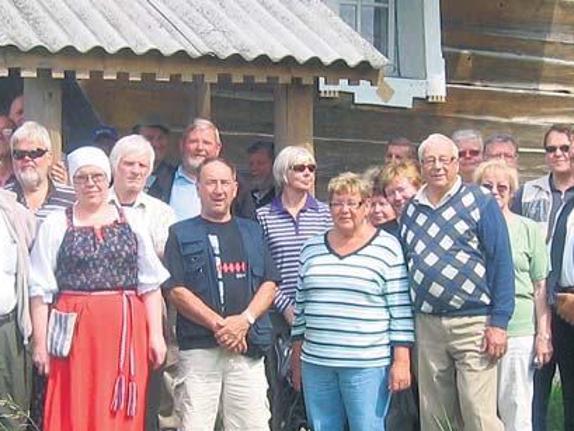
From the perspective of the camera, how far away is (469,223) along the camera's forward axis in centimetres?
696

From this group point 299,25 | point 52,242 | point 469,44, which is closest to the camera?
point 52,242

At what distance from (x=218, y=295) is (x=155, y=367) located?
0.41m

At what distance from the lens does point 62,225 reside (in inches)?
267

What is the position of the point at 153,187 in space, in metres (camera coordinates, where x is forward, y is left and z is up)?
(8.45, 0.71, 0.15)

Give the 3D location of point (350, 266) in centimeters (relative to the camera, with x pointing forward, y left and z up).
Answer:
(693, -27, -22)

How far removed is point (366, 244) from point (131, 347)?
1123 millimetres

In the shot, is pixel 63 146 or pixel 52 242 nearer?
pixel 52 242

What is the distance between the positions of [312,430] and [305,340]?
0.41 meters

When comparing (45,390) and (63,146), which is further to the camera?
(63,146)

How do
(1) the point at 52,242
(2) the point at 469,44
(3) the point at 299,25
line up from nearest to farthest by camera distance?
(1) the point at 52,242 → (3) the point at 299,25 → (2) the point at 469,44

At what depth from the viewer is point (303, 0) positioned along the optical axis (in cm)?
918

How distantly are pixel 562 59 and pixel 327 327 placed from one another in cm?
605

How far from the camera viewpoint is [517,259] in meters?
7.26

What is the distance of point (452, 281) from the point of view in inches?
273

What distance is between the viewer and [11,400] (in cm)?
665

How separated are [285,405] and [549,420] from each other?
2.38m

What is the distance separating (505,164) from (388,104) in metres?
4.07

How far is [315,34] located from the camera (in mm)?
8744

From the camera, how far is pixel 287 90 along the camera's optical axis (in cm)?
863

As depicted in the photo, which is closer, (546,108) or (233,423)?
(233,423)

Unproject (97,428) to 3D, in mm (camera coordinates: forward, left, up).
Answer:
(6703, 802, -904)

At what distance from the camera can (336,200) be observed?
22.7 feet
